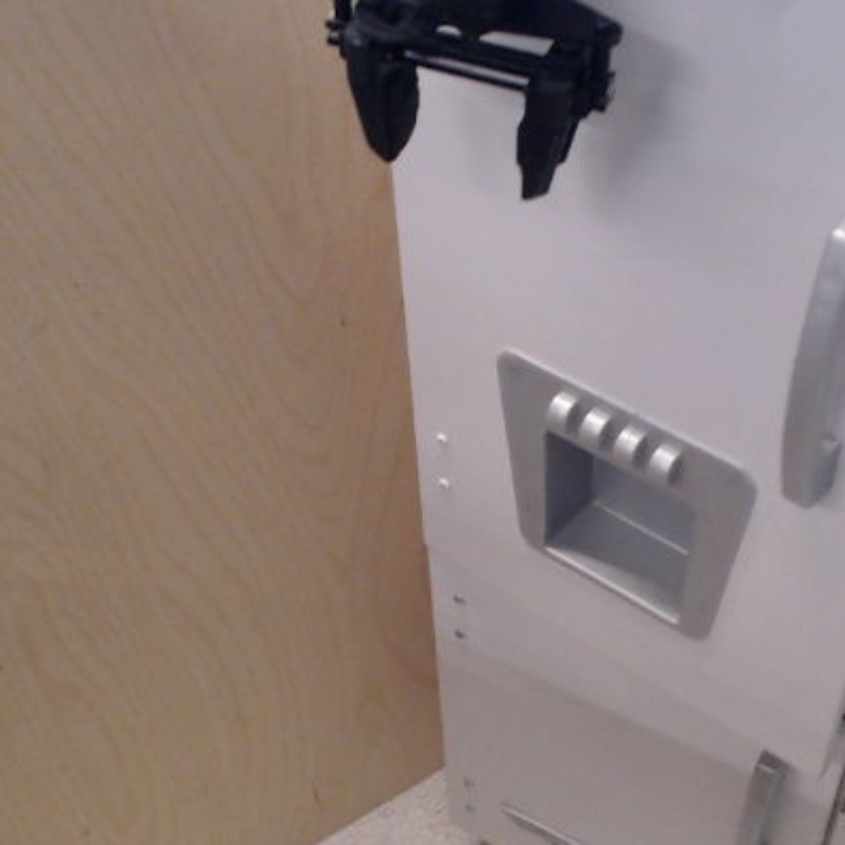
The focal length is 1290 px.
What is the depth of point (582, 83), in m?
0.431
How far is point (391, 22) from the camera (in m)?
0.447
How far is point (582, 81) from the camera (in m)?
0.431
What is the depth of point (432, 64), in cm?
44.4
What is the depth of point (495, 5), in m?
0.412
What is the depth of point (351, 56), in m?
0.441
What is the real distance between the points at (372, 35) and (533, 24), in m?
0.057
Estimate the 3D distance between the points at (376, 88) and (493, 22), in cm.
5.3
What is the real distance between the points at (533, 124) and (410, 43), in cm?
5.1
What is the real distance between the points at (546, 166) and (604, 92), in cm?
3.4
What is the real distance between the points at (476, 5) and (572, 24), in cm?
3.2
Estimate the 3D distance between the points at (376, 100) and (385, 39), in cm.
2.1
